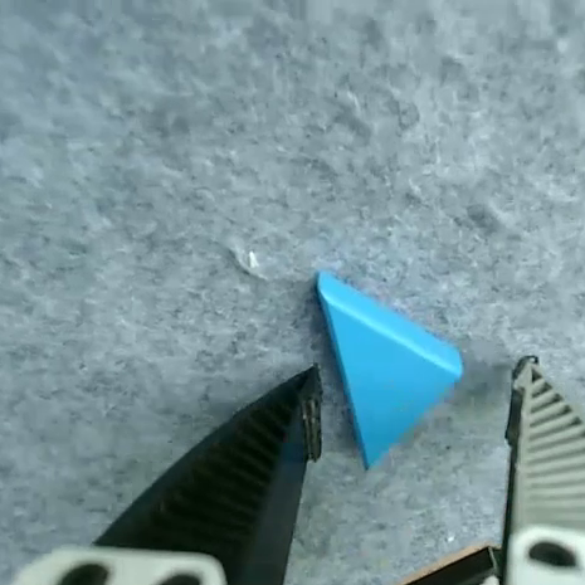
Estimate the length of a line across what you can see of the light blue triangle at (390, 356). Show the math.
Real size ≈ 2.4 cm
Endpoints: (340, 371), (446, 341)
Size in the image = sqrt((446 - 340)^2 + (371 - 341)^2) = 110 px
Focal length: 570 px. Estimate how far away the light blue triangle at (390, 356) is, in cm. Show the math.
Depth = focal length * real size / size in the image = 570 * 2.4 / 110 = 12.4 cm
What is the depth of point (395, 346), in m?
0.112
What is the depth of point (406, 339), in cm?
11.2
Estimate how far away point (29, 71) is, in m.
0.091
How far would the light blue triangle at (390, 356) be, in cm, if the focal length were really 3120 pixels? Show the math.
Depth = focal length * real size / size in the image = 3120 * 2.4 / 110 = 68.1 cm
